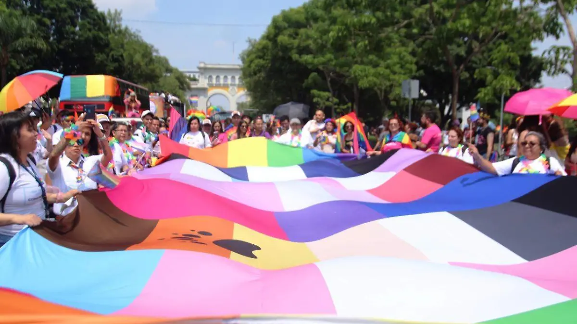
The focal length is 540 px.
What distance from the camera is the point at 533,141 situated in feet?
18.0

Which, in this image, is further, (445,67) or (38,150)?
(445,67)

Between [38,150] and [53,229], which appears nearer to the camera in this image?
[53,229]

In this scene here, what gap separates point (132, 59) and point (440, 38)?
126 ft

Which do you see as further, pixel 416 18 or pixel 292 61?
pixel 292 61

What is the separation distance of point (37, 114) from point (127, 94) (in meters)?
15.9

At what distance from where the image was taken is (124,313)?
257cm

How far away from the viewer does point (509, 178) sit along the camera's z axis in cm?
538

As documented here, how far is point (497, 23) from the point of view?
1361cm

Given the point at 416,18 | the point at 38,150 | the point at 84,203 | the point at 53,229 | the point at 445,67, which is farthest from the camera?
the point at 445,67

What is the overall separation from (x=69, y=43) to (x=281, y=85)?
16.1 meters

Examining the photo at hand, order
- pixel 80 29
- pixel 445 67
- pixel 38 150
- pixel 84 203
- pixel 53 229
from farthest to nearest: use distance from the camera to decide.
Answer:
pixel 80 29
pixel 445 67
pixel 38 150
pixel 84 203
pixel 53 229

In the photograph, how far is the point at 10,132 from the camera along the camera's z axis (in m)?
3.55

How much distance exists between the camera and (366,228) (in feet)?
14.6

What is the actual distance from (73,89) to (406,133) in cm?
1467

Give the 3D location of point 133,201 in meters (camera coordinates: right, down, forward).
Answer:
(-1.31, 0.34, 4.60)

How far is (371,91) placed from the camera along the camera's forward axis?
3556 centimetres

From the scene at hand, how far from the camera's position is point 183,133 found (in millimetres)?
10297

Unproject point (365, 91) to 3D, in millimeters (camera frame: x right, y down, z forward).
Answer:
(5375, -4954, 38125)

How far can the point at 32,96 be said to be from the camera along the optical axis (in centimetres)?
666

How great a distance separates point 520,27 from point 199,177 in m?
10.1

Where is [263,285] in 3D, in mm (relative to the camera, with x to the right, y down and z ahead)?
(-132, 659, 2900)

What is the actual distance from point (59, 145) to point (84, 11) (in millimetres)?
40434
